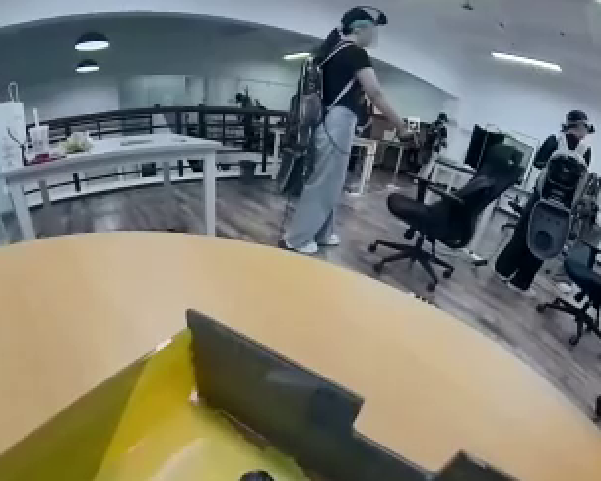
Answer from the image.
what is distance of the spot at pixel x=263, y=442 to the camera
11.3 centimeters

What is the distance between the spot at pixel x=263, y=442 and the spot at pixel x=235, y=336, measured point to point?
5.6 centimeters

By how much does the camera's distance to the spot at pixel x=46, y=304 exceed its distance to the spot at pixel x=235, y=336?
8.5 centimeters

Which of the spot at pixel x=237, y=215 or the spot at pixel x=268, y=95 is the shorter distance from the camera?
The spot at pixel x=237, y=215

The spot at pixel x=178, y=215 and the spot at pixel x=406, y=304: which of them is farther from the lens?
The spot at pixel x=178, y=215

